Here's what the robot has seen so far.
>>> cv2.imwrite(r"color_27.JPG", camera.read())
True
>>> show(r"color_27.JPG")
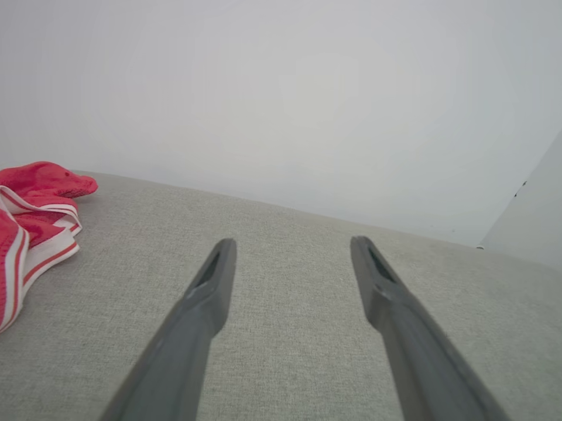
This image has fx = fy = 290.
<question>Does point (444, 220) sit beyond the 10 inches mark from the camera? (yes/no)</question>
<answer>Yes.</answer>
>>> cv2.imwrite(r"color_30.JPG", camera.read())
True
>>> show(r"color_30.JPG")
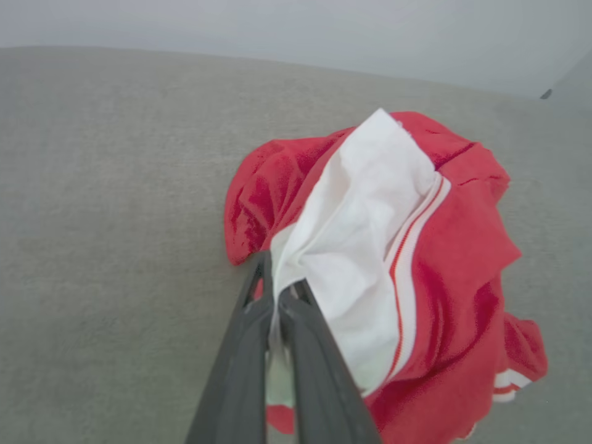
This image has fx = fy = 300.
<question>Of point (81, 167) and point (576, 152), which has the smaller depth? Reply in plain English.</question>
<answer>Point (81, 167) is closest.</answer>
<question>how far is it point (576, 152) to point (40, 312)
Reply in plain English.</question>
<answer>24 inches or so.</answer>
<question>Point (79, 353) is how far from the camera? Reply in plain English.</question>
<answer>Depth: 7 inches.</answer>
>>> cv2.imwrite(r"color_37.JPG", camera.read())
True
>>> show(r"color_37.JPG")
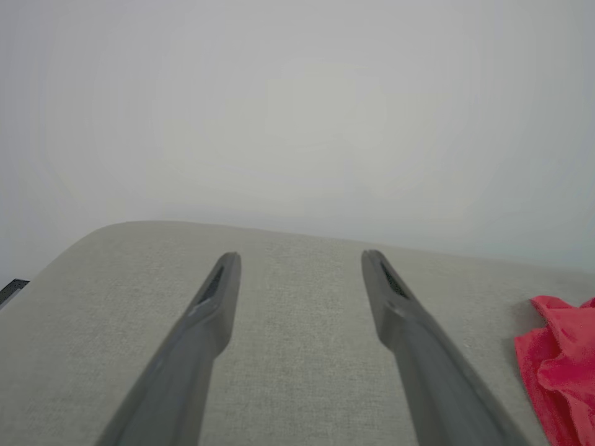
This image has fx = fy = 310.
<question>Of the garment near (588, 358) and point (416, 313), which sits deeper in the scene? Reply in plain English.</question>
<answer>The garment near (588, 358), I'd say.</answer>
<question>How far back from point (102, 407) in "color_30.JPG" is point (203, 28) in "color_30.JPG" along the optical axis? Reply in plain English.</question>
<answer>9 inches, approximately.</answer>
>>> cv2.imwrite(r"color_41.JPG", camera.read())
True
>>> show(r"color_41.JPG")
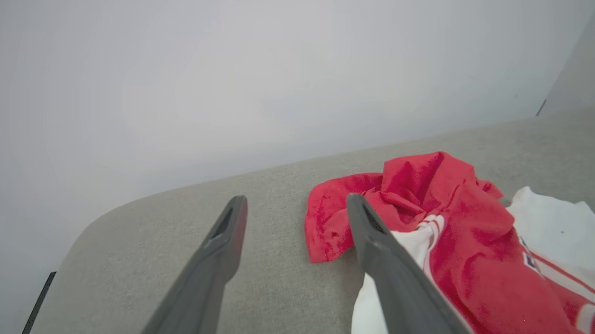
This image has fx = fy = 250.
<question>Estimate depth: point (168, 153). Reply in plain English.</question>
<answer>Maybe 18 inches.</answer>
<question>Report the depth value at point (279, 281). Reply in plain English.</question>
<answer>Close to 10 inches.</answer>
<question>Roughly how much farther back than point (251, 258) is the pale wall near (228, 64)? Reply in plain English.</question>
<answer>I'd say 4 inches.</answer>
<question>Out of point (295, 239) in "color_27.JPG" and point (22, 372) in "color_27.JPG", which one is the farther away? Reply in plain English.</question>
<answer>Point (295, 239) in "color_27.JPG" is more distant.</answer>
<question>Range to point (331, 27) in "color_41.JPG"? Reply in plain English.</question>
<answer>It's about 14 inches away.</answer>
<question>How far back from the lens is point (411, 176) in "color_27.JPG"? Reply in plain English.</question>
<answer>About 25 inches from the camera.</answer>
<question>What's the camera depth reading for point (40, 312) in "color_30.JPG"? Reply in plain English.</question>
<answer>Approximately 7 inches.</answer>
